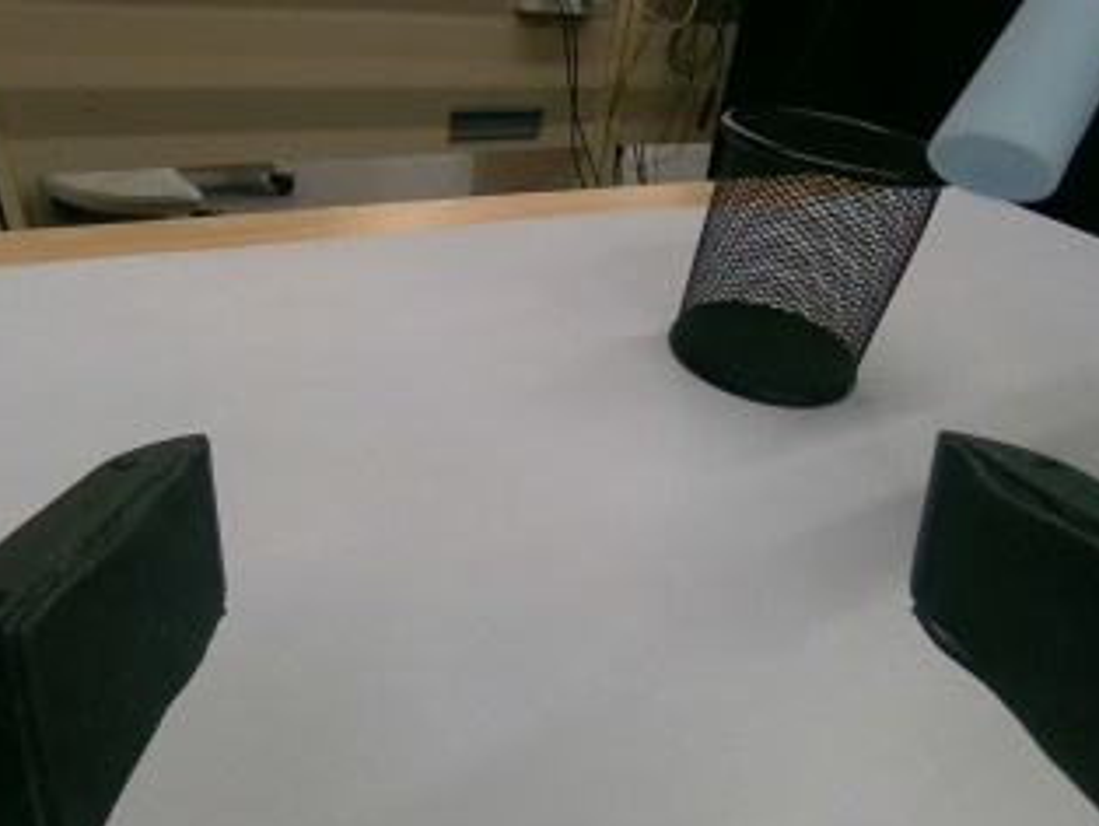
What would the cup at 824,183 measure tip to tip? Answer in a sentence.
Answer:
The real-world length of the cup at 824,183 comes to approximately 12.3 centimeters.
